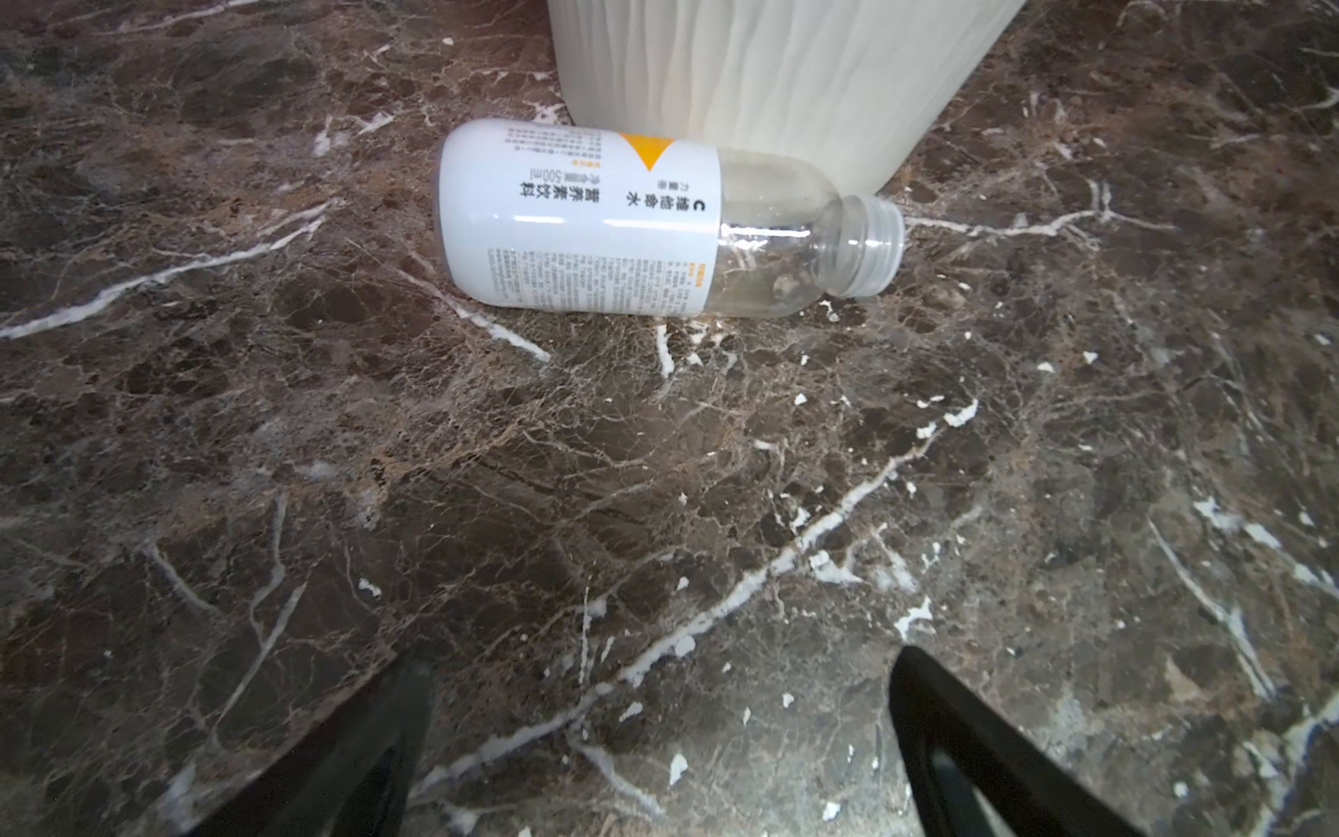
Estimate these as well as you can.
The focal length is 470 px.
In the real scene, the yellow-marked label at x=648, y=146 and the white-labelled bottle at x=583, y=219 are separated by 3.6cm, point to point.
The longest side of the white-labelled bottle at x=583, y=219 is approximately 18.3cm.
